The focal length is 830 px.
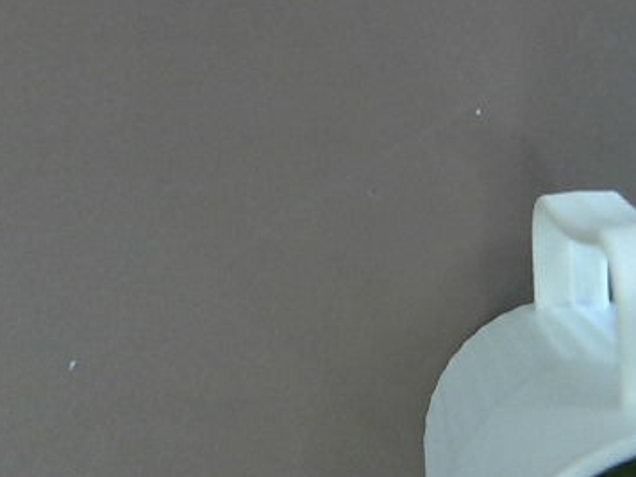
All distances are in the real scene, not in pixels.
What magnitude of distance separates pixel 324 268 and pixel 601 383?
84 millimetres

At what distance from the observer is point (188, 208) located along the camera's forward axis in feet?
0.73

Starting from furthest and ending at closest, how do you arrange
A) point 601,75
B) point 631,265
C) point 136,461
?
1. point 136,461
2. point 601,75
3. point 631,265

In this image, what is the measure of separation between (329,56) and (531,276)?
0.258ft

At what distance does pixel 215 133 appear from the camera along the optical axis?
218 mm

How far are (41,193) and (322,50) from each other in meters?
0.08

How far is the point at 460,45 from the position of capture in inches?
8.30

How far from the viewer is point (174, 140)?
0.22 meters

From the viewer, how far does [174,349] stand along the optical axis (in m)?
0.23

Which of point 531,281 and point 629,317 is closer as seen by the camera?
point 629,317

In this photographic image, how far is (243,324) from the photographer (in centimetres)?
22.5

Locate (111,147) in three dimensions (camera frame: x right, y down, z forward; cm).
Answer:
(-5.4, -2.4, 22.1)

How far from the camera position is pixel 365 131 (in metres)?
0.22

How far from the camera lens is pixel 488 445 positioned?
0.545 feet

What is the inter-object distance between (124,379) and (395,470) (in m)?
0.08

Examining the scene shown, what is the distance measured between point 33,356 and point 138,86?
0.255 ft

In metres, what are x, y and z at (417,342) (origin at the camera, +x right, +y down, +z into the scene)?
(0.027, 0.028, 0.223)

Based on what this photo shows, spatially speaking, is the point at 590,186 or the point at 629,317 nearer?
the point at 629,317

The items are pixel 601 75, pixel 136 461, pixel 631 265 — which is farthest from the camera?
pixel 136 461

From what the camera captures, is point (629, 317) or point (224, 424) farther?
point (224, 424)

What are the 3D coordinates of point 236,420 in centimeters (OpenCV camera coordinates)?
(-2.2, 4.9, 22.9)

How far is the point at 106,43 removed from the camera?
21.7 cm

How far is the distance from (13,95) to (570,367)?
154 mm
